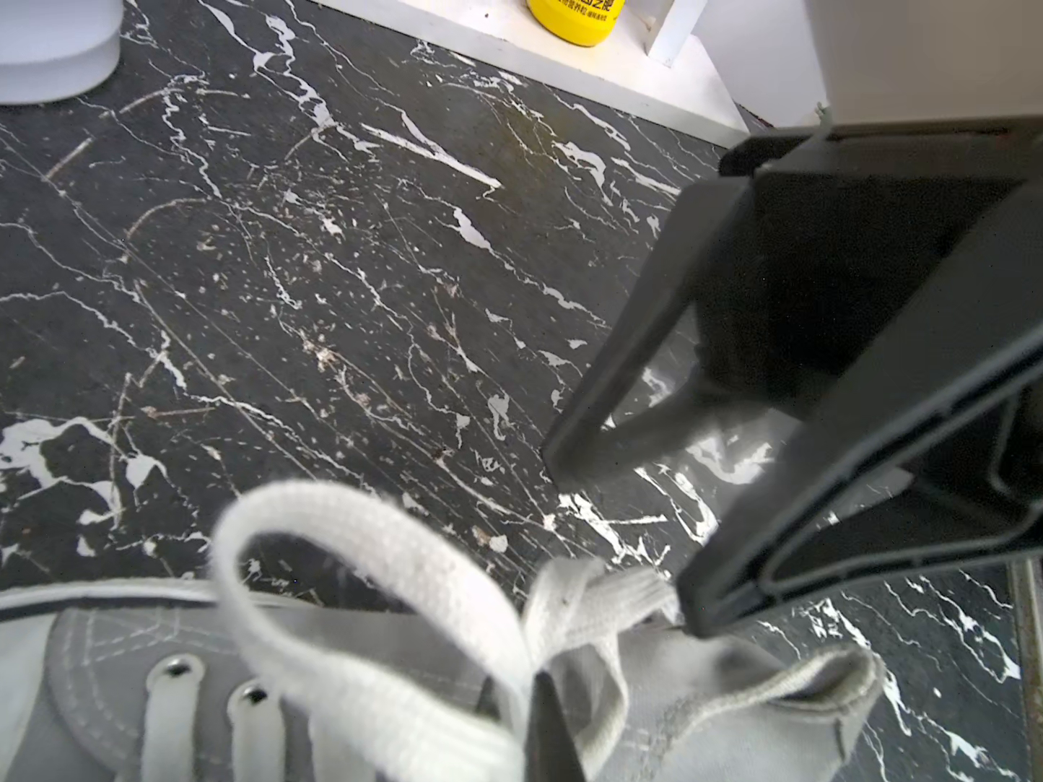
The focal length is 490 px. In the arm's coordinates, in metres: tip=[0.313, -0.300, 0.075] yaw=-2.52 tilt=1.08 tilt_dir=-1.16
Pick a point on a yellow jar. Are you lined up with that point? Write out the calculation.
Yellow jar: at (587, 31)
Where the gripper would land, going straight down: (444, 717)
Gap right in the picture ≈ 0.062 m
Gap up in the picture ≈ 0.408 m
Picture right, in the arm's axes = (cos(yaw), sin(yaw)) = (cos(-2.52), sin(-2.52)) = (-0.813, -0.582)
Picture up, in the arm's axes = (-sin(yaw), cos(yaw)) = (0.582, -0.813)
Move = gap right * picture right + gap up * picture up = 0.062 * (-0.813, -0.582) + 0.408 * (0.582, -0.813) = (0.187, -0.368) m
Target = tip + move = (0.313, -0.300) + (0.187, -0.368) = (0.500, -0.668) m
Length of the move = sqrt(0.187^2 + (-0.368)^2) = 0.413 m
Lined up (within 0.02 m)? 0.413 >= 0.02, so no
